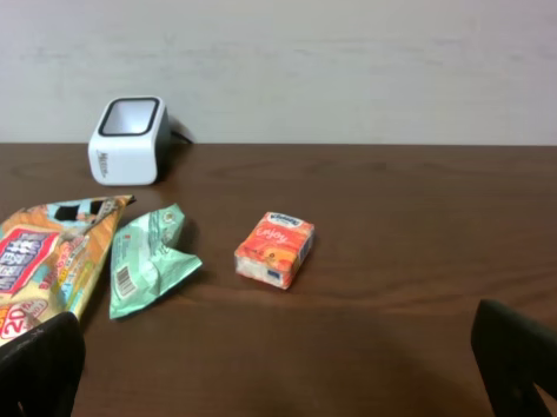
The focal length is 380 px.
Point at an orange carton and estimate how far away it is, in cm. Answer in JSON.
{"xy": [269, 256], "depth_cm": 33.0}
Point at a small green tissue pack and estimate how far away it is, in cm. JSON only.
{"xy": [151, 265], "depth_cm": 31.0}
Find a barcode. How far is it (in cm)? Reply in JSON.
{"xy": [125, 286], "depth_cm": 31.0}
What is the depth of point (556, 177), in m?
0.492
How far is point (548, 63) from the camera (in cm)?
51.8
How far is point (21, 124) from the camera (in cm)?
64.0
